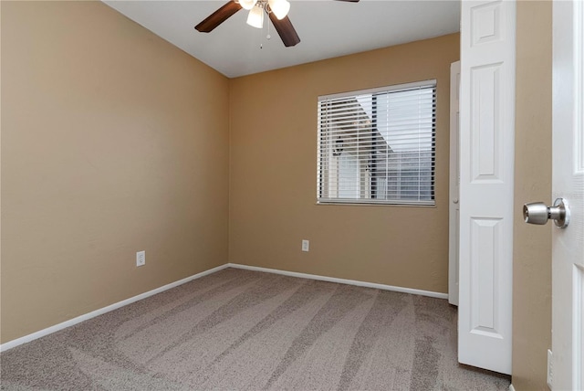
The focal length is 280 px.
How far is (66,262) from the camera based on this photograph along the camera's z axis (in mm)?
2047

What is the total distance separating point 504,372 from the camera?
147 centimetres

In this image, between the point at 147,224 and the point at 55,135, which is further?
the point at 147,224

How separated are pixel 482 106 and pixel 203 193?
111 inches

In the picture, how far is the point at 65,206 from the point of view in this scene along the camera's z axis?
204cm

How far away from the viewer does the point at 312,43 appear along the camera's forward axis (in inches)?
111

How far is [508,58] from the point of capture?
143cm

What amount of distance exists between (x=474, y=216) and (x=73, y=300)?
109 inches

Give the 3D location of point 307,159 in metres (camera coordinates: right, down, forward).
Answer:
(0.18, -0.42, 3.29)

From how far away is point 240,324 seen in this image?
6.88ft

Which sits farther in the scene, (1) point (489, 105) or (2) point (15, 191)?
(2) point (15, 191)

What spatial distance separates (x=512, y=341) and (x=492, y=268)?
0.37 m

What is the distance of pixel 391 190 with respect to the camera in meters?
2.94

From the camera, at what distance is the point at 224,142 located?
3.67 meters

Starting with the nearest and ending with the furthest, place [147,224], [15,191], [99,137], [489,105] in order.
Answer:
[489,105], [15,191], [99,137], [147,224]

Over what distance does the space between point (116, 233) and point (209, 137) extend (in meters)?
1.53

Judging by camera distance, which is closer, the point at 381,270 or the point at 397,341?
the point at 397,341

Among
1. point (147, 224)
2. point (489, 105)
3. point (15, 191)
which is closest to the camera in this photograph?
point (489, 105)

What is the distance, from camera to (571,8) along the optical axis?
19.8 inches

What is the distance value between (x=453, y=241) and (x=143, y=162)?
291 centimetres

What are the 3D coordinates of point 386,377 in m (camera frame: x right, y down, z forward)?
(0.51, 0.98, 1.51)

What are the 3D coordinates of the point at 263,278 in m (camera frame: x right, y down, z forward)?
(-0.34, 0.96, 3.26)

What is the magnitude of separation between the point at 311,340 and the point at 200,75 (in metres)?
2.98
